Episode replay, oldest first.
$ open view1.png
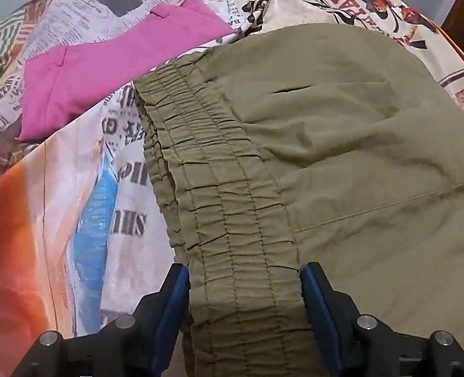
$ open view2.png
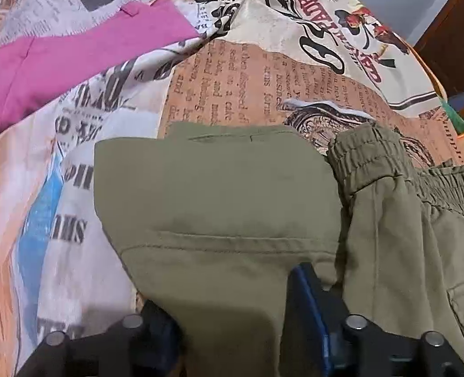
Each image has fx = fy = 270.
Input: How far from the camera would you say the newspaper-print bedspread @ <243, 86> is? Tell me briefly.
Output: Depth: 8.9 inches.
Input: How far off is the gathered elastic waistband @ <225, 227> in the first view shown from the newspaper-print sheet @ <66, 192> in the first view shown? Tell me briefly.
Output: Roughly 5.6 inches.
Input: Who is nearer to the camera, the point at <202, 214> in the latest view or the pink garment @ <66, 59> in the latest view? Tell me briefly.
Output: Going with the point at <202, 214> in the latest view.
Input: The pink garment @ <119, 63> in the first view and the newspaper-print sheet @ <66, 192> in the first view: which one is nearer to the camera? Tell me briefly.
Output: The newspaper-print sheet is closer.
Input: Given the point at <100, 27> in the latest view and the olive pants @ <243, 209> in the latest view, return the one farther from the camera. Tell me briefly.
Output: That's the point at <100, 27> in the latest view.
